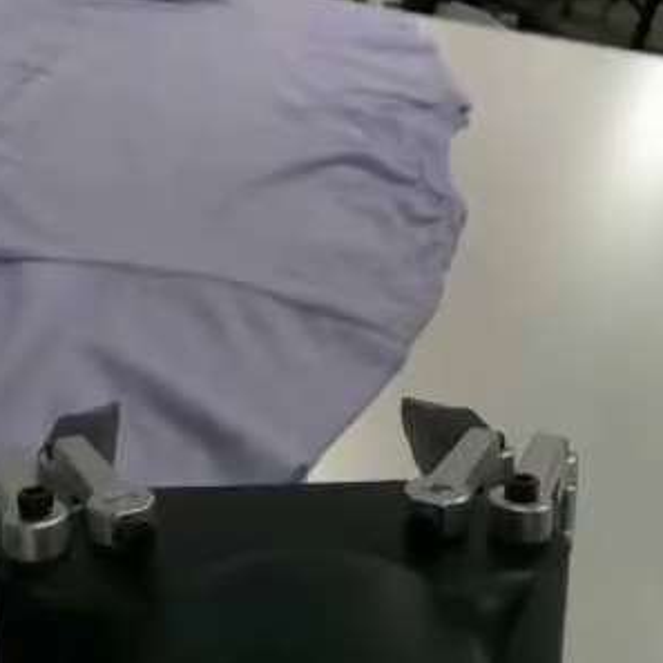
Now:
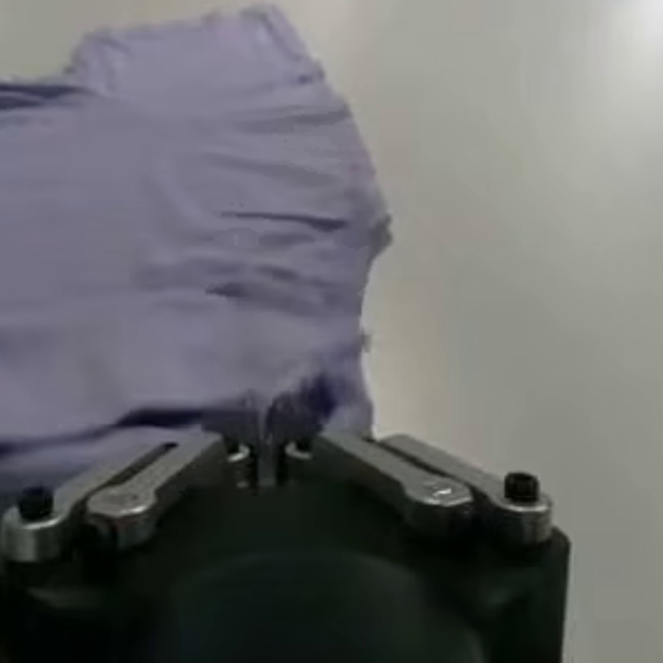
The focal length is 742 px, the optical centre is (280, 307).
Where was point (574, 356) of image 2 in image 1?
out of view
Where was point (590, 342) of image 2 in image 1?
out of view
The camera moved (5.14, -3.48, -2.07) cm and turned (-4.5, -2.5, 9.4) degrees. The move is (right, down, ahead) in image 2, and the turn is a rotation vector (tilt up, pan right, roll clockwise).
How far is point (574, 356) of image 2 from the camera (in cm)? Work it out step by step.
Same point in image 1: out of view, so can't triangulate
Depth by eye ≈ 32.1 cm
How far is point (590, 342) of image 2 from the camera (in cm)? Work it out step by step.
Same point in image 1: out of view, so can't triangulate
Depth by eye ≈ 32.6 cm
